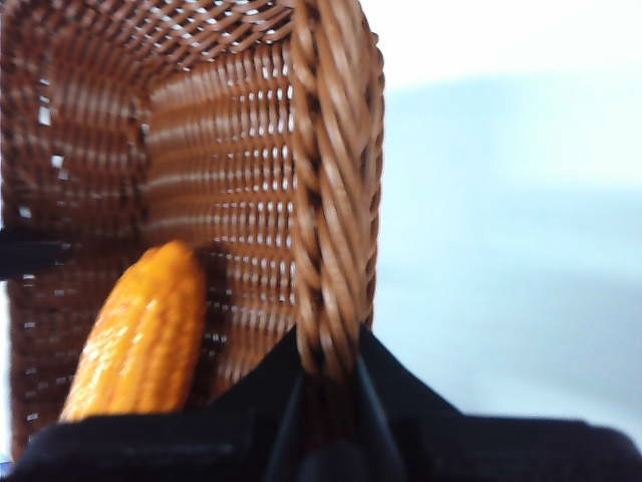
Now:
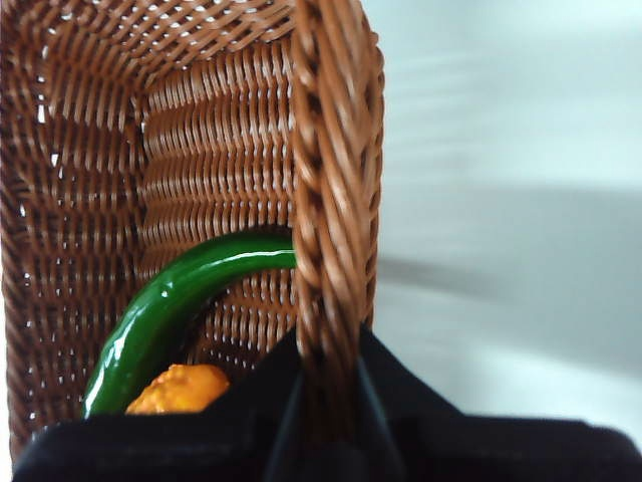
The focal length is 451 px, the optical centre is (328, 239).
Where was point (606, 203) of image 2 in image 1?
[584, 260]
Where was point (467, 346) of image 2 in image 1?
[477, 348]
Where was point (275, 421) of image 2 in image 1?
on the gripper
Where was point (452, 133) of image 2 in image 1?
[485, 199]
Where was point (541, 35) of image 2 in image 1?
[552, 148]
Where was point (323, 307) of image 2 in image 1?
moved
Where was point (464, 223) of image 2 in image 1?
[486, 261]
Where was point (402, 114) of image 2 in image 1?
[450, 182]
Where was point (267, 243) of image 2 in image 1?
moved
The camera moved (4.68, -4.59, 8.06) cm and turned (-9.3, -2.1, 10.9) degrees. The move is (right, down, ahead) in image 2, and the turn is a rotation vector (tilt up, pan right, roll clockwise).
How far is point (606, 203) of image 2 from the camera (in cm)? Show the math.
Same point in image 1: (584, 260)
Lens distortion: small
With the camera's turn undone = (584, 260) rotated by (9.3, 2.1, -10.9) degrees = (602, 134)
Shift in y = 134 − 203 = -69 px
Pixels from centre = 134 − 239 = -105 px
Depth = (focal length × move down − pixels from centre × move ahead) ÷ shift = (451 × (-4.59) − (-105) × 8.06) ÷ (-69) = (-2070.09 − (-846.3)) ÷ (-69) = -1223.79 ÷ (-69) = 17.7 cm
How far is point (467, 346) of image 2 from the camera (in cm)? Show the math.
Same point in image 1: (477, 348)
Lens distortion: small
With the camera's turn undone = (477, 348) rotated by (9.3, 2.1, -10.9) degrees = (503, 243)
Shift in y = 243 − 346 = -103 px
Pixels from centre = 243 − 239 = 4 px
Depth = (focal length × move down − pixels from centre × move ahead) ÷ shift = (451 × (-4.59) − 4 × 8.06) ÷ (-103) = (-2070.09 − 32.24) ÷ (-103) = -2102.33 ÷ (-103) = 20.4 cm
